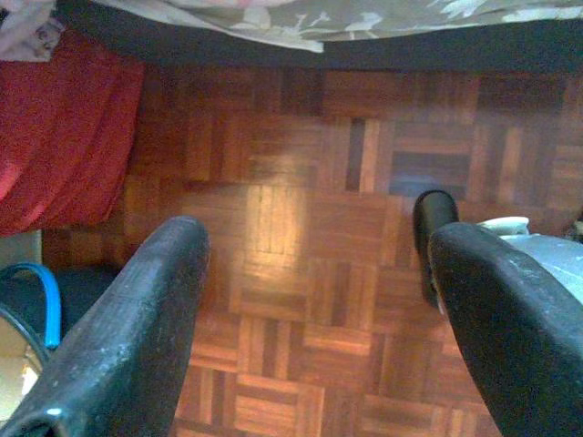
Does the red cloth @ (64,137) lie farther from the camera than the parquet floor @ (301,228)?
nope

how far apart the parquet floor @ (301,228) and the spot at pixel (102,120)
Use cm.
Estimated: 39.1 cm.

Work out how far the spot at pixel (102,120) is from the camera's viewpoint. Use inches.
The depth is 24.7 in.

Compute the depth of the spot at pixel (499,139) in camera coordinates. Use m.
0.614 m or so.

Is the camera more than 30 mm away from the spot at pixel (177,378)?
yep

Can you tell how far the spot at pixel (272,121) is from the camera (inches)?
About 26.6 in.

